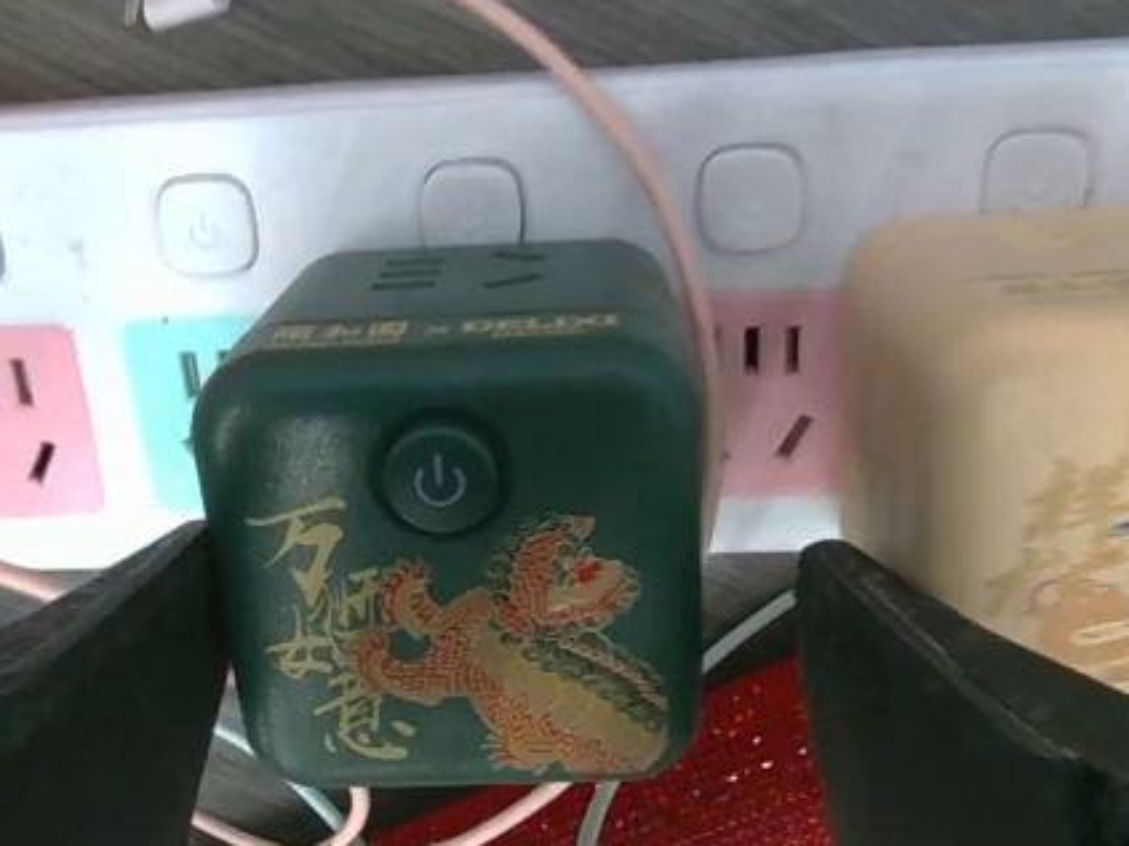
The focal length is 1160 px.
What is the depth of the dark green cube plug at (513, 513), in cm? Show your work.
Physical span ≈ 5.5 cm
Opposite edges: (210, 527), (698, 505)
Span in the image = √((698 - 210)² + (527 - 505)²) = 488 px
Depth = focal length · physical span / span in the image = 1160 · 5.5 / 488 = 13.1 cm
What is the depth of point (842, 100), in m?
0.167
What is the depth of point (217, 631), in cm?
13.9
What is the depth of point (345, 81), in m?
0.200
